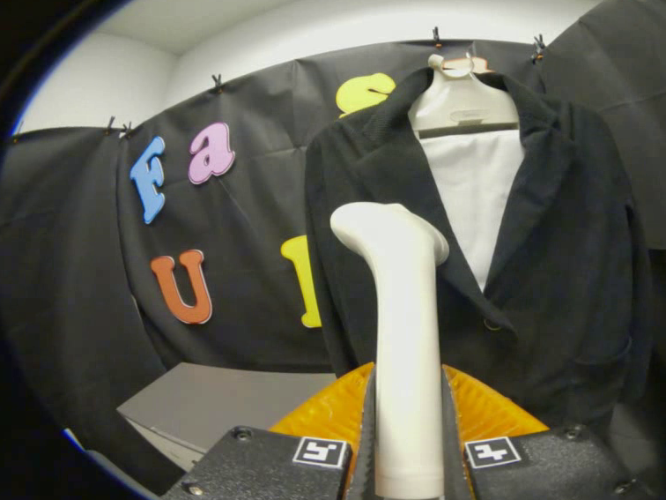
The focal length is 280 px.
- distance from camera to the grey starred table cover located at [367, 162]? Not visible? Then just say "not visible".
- not visible
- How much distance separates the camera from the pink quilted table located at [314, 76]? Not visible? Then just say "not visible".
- not visible
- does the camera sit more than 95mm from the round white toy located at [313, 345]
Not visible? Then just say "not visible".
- not visible
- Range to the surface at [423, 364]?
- Approx. 109mm.
